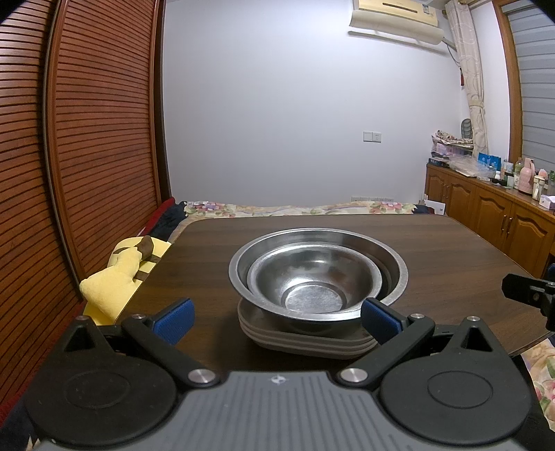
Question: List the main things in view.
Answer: Steel bowls, dark wooden table, black gripper with blue fingertips, yellow plush toy, slatted doors, air conditioner, wooden cabinets

Question: Quick check: how far is the larger steel bowl at pixel (389, 258) from the point at (255, 24)?
Answer: Roughly 2389 millimetres

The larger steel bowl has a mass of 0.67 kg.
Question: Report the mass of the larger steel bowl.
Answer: The larger steel bowl has a mass of 0.67 kg.

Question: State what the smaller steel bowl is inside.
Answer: A larger steel bowl

Question: Kindly provide the distance between the small steel bowl at pixel (314, 288) and the yellow plush toy at pixel (118, 274).
Answer: Roughly 422 millimetres

Question: Ranking the point at (140, 202) and the yellow plush toy at pixel (118, 274) by distance from the camera, which comes out farther?
Answer: The point at (140, 202)

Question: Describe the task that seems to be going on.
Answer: The gripper seems to be nesting or unstacking metal bowls on a table.

Question: From where the camera sits, does the point at (288, 63) lie nearer than the small steel bowl at pixel (314, 288)? Reply YES or NO.
Answer: NO

